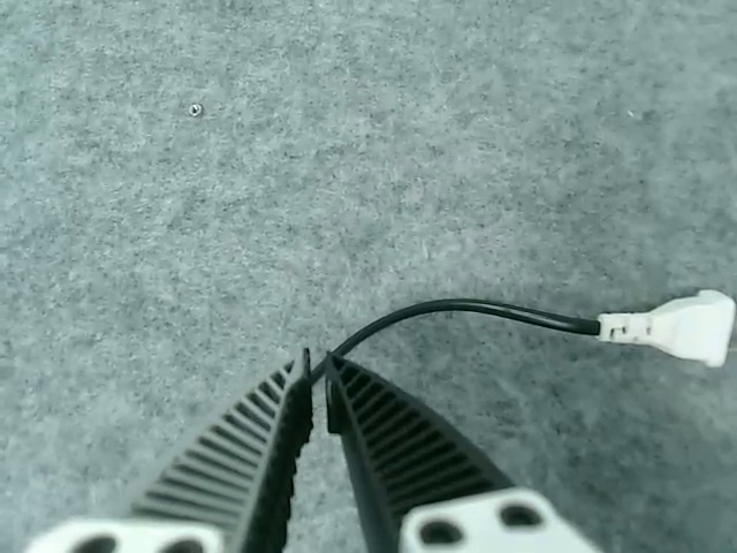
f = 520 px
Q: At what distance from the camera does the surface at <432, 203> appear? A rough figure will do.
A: It's about 17 centimetres away.
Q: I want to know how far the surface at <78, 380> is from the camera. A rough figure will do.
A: Somewhere near 17 centimetres.
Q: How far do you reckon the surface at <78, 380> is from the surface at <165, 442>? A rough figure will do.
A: 3 centimetres
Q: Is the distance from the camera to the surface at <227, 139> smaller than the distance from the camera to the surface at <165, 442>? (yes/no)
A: No
